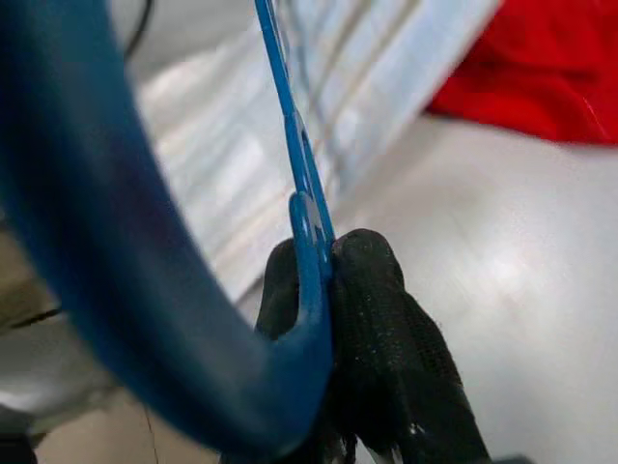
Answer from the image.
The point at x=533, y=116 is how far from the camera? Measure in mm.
253
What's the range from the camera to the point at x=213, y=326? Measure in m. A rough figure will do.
0.05
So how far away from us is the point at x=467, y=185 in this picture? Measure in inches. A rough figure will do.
9
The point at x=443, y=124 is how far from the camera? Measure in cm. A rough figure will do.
26
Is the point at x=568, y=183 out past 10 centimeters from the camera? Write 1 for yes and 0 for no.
1
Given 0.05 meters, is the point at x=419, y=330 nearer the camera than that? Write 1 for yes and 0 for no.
0
